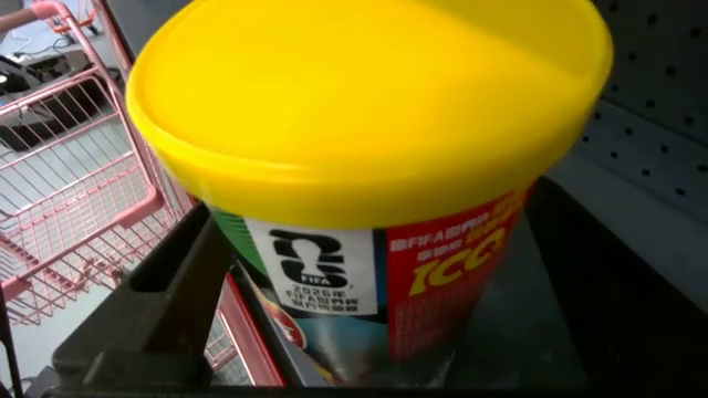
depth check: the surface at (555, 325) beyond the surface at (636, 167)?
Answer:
No
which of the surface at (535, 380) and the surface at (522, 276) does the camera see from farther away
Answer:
The surface at (522, 276)
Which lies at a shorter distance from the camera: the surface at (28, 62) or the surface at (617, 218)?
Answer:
The surface at (617, 218)
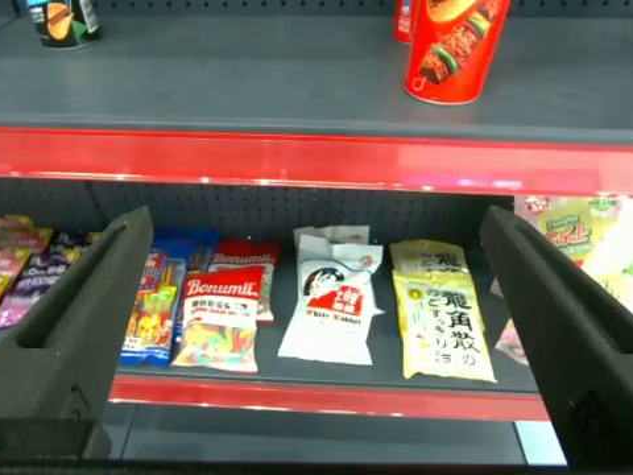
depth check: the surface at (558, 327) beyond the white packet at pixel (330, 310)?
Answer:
No
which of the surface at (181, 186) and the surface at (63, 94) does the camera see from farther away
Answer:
The surface at (181, 186)
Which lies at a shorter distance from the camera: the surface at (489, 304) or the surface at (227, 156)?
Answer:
The surface at (227, 156)
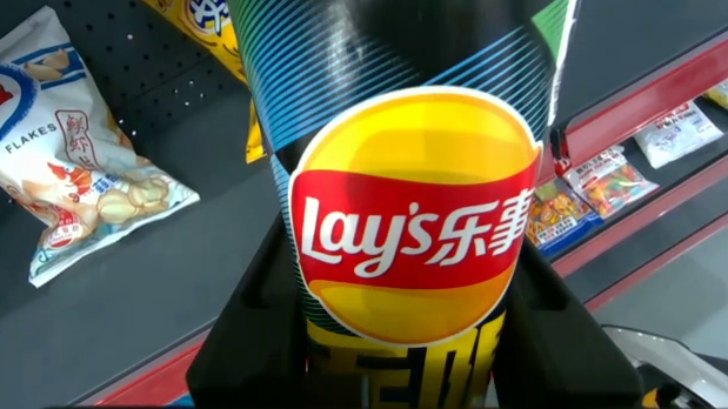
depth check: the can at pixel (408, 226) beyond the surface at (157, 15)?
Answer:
No
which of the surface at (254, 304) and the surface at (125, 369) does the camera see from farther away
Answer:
The surface at (125, 369)
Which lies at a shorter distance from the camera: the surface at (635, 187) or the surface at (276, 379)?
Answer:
The surface at (276, 379)
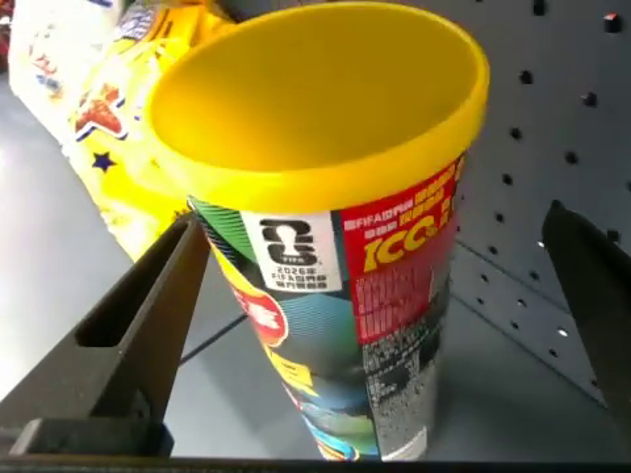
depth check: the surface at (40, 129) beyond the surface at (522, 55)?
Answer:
Yes
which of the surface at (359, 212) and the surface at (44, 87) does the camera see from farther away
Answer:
The surface at (44, 87)
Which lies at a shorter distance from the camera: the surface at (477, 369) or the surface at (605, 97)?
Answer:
The surface at (605, 97)
